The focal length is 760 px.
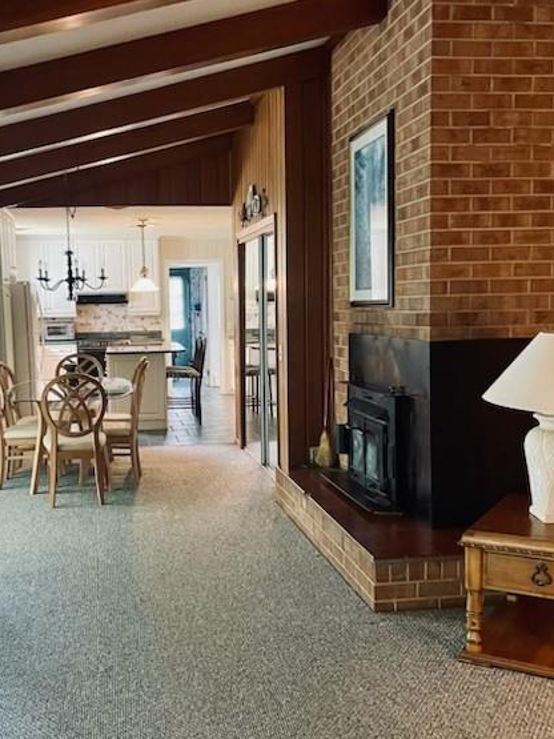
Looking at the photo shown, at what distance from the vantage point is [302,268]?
17.4ft

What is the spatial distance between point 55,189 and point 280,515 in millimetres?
4093

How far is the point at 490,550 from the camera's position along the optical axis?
2.85 metres

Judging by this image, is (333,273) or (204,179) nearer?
(333,273)

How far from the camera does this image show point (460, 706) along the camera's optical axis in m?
2.57

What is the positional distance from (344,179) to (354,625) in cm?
278

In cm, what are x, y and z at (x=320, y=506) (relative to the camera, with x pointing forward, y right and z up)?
(415, 24, -75)

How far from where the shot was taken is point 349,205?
15.4ft

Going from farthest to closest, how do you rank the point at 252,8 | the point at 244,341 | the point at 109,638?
the point at 244,341, the point at 252,8, the point at 109,638

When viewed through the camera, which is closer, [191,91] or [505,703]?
[505,703]

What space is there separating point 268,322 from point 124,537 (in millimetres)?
2324

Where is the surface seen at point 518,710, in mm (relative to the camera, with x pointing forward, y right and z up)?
(2544, 804, -1135)

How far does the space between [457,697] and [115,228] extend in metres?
8.96

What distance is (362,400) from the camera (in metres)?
4.25

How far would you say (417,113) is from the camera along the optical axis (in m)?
3.61

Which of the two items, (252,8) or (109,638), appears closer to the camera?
(109,638)

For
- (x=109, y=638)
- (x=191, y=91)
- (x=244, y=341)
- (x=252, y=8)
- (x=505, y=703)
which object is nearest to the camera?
(x=505, y=703)

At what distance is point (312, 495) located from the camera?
4.35 metres

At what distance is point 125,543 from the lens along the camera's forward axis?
4381mm

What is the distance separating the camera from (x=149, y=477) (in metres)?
6.08

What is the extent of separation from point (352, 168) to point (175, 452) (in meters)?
3.56

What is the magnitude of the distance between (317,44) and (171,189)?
9.30ft

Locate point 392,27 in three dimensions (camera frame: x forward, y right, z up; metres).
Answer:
(3.88, 0.59, 1.76)
